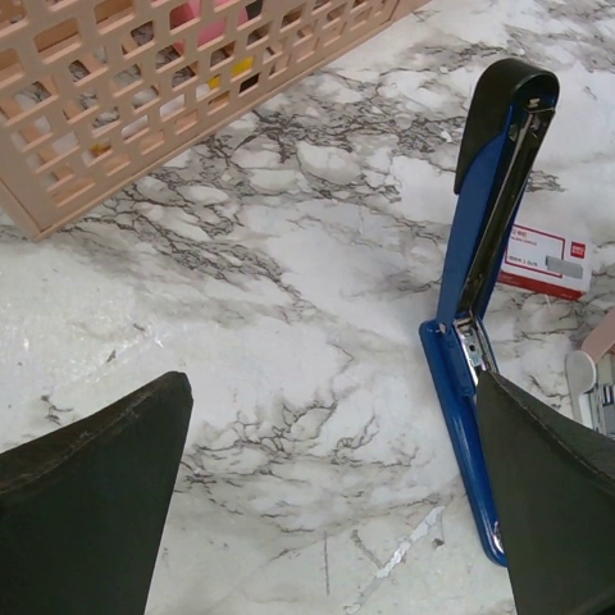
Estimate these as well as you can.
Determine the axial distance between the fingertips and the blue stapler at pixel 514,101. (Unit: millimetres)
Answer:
Close to 118 millimetres.
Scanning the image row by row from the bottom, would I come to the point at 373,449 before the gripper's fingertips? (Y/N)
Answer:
Y.
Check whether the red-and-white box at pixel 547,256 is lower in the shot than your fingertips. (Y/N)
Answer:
N.
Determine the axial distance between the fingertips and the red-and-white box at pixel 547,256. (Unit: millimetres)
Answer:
Close to 170 millimetres.
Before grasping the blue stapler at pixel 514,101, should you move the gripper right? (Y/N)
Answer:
Y
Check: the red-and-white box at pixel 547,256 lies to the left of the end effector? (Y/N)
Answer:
N
